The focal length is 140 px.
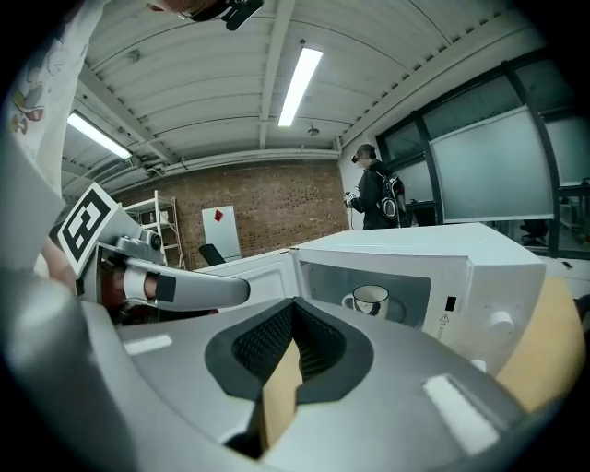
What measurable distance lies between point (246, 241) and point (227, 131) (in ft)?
7.205

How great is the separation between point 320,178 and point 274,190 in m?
1.157

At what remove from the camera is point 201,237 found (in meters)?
2.630

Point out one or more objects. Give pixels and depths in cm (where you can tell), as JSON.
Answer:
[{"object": "person", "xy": [376, 189], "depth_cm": 111.6}, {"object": "cup", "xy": [371, 300]}]

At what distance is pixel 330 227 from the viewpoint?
3.279 metres

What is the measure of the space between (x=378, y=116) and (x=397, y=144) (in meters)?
0.630

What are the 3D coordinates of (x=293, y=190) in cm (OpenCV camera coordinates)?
(-4.8, -98.0, 307.2)

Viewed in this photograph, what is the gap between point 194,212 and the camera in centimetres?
257.9

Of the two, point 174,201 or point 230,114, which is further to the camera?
point 174,201

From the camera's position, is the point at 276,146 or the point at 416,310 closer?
the point at 416,310

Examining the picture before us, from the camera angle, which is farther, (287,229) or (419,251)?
(287,229)

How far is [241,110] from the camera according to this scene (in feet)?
5.564

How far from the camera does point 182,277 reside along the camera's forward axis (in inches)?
3.25

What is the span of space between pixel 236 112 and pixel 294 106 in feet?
3.265

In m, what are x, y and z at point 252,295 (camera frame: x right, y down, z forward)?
(-0.101, 0.143, 0.299)

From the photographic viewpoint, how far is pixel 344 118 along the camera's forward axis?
217.1 centimetres

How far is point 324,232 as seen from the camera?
324.8 centimetres

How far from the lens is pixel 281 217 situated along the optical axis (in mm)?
3028
